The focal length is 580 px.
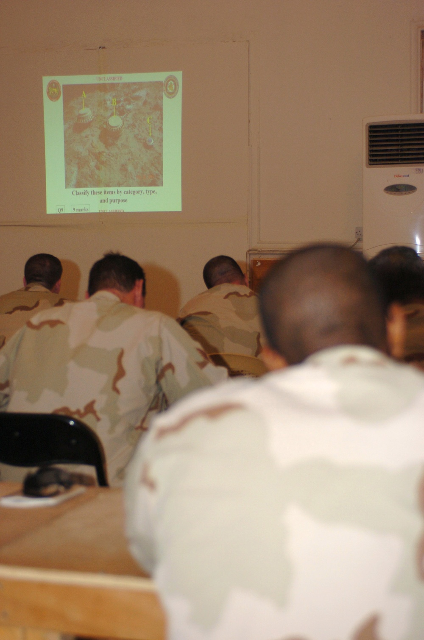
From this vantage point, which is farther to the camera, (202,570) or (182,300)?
(182,300)

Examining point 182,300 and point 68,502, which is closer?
point 68,502

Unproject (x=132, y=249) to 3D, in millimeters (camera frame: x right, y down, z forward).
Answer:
(-676, -598, 4941)

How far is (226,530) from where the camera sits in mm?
625

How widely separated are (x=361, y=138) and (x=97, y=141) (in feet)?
7.09

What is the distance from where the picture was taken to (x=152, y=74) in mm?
4812

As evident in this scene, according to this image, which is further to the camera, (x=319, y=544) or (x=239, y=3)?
(x=239, y=3)

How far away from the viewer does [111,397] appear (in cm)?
174

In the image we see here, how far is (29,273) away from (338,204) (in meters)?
2.45

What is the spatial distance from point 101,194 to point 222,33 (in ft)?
5.33

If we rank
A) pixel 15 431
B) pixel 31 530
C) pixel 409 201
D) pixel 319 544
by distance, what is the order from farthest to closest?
pixel 409 201 > pixel 15 431 > pixel 31 530 > pixel 319 544

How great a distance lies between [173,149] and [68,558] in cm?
432

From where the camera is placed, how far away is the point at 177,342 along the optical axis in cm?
180

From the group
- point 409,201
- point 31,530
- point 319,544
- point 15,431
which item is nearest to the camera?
point 319,544

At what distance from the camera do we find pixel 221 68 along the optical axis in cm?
470

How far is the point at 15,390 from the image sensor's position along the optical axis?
1754 mm

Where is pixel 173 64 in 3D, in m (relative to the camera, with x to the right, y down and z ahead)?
(-0.31, -2.09, 4.78)

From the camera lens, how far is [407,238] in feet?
14.1

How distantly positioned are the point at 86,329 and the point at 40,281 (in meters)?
2.11

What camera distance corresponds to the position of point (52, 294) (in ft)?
11.3

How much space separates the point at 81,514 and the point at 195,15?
460 centimetres

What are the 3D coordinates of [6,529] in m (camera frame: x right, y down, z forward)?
(-0.37, 0.38, 1.06)

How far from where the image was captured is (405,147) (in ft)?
14.0
